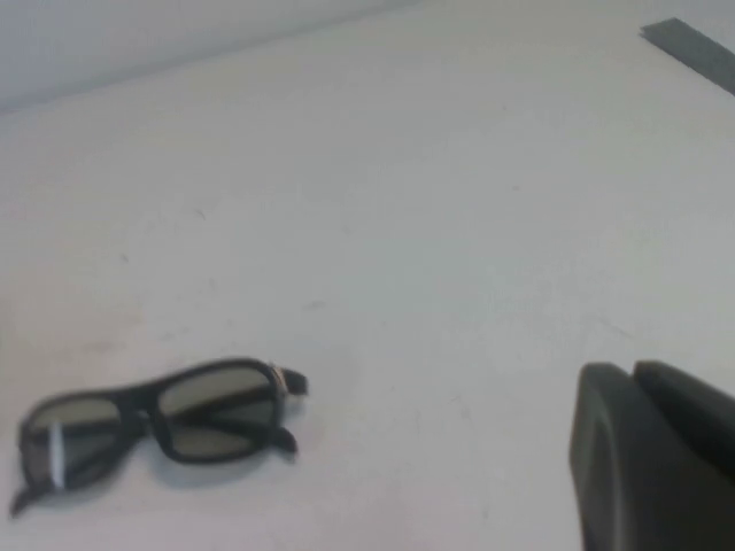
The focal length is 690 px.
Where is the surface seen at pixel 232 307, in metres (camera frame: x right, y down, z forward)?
(-0.087, 0.011, 0.458)

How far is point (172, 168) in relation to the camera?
25.25 inches

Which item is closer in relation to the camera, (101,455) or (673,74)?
(101,455)

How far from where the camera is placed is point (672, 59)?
563 mm

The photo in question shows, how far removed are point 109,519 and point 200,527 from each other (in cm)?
5.3

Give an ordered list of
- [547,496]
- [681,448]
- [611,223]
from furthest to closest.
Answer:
[611,223], [547,496], [681,448]

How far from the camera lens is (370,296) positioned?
1.410 feet

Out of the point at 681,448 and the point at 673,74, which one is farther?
the point at 673,74

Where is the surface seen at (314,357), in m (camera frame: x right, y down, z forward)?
(-0.030, 0.039, 0.400)

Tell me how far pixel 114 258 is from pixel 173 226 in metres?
0.052

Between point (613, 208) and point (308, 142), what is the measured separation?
11.24 inches

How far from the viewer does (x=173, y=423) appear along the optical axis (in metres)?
0.367

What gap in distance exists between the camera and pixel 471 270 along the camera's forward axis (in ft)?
1.387

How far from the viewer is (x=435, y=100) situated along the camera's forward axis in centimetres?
62.0

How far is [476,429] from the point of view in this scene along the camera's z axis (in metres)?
0.330

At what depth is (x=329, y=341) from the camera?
0.407 metres

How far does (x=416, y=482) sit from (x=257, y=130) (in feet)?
1.429

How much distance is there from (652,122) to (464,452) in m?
0.305

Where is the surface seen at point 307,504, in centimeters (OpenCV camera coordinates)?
(-2.7, 10.0, 32.5)

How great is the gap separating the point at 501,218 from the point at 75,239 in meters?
0.352

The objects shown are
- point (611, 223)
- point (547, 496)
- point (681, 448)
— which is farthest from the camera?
point (611, 223)

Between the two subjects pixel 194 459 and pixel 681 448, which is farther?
pixel 194 459

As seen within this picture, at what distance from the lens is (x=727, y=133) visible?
461mm
